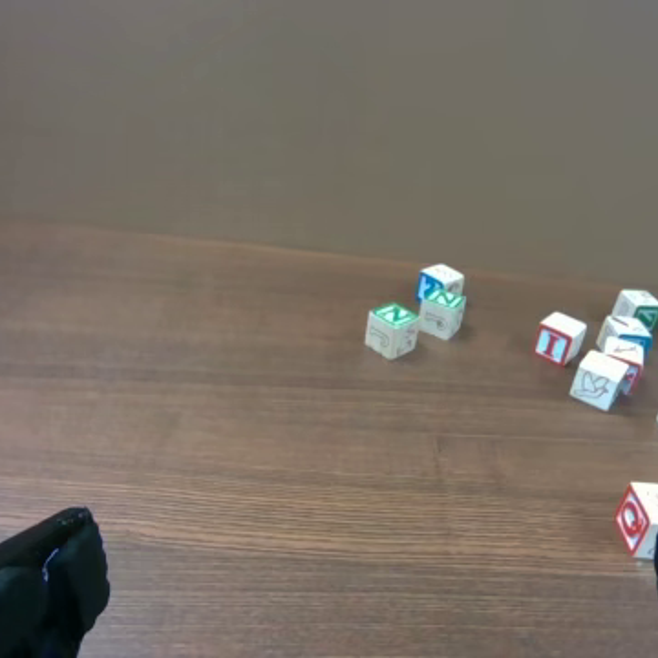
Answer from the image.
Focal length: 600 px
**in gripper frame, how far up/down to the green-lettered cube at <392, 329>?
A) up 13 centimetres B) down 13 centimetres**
B

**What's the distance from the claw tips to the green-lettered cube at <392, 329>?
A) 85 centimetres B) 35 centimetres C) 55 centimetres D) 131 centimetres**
B

